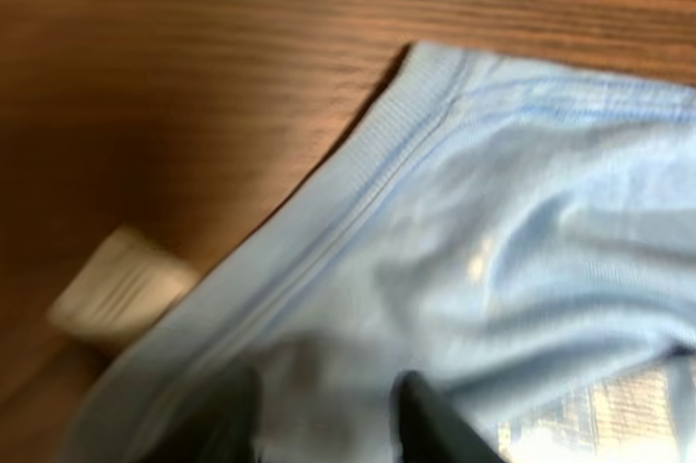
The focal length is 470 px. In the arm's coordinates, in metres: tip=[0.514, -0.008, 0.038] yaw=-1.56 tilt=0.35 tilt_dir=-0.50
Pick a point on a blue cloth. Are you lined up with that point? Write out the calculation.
Blue cloth: at (525, 245)
Going straight down, the gripper lands at: (301, 317)
Offset right in the image ≈ 0.069 m
Offset up in the image ≈ 0.020 m
Image right, in the arm's axes = (cos(yaw), sin(yaw)) = (cos(-1.56), sin(-1.56)) = (0.011, -1.000)
Image up, in the arm's axes = (-sin(yaw), cos(yaw)) = (1.000, 0.011)
Move = offset right * image right + offset up * image up = 0.069 * (0.011, -1.000) + 0.020 * (1.000, 0.011) = (0.021, -0.069) m
New position = tip + move = (0.514, -0.008) + (0.021, -0.069) = (0.535, -0.077) m
Distance to move = sqrt(0.021^2 + (-0.069)^2) = 0.072 m
Lined up (within 0.02 m)? 0.072 >= 0.02, so no
